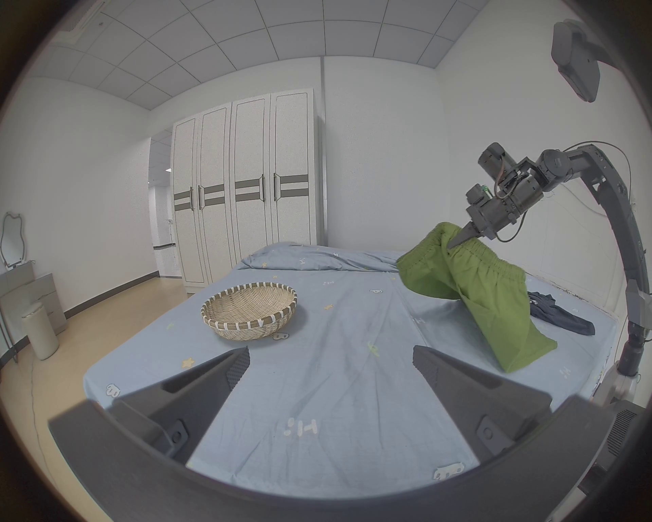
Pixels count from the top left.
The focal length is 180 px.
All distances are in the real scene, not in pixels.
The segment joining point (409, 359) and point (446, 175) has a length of 2332 mm.
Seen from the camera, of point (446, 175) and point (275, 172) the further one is point (446, 175).
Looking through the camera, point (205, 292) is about 682 mm away.
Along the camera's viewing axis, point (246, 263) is 1056 mm out.
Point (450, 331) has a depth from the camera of 413 mm.
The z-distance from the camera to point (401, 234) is 1978 mm.
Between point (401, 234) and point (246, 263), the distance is 1703 mm.
